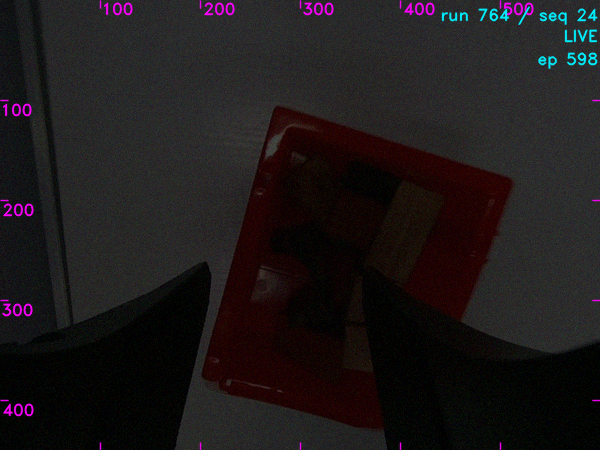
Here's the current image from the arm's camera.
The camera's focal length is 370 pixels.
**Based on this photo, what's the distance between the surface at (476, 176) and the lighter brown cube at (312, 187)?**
Approximately 95 millimeters.

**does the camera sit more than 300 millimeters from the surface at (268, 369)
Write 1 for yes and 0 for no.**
0

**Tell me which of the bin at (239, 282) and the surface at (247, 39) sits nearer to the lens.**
The bin at (239, 282).

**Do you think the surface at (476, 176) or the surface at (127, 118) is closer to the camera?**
The surface at (476, 176).

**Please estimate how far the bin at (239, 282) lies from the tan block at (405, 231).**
Approximately 106 millimeters.

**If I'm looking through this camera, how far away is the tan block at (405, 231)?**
Approximately 223 millimeters.

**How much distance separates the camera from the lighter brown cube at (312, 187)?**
Approximately 233 millimeters.

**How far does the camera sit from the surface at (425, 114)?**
Approximately 247 millimeters.

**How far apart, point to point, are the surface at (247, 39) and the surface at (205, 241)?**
Approximately 138 millimeters.

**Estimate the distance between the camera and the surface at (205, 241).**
Approximately 259 millimeters.

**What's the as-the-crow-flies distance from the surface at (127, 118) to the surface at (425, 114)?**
Approximately 201 millimeters.

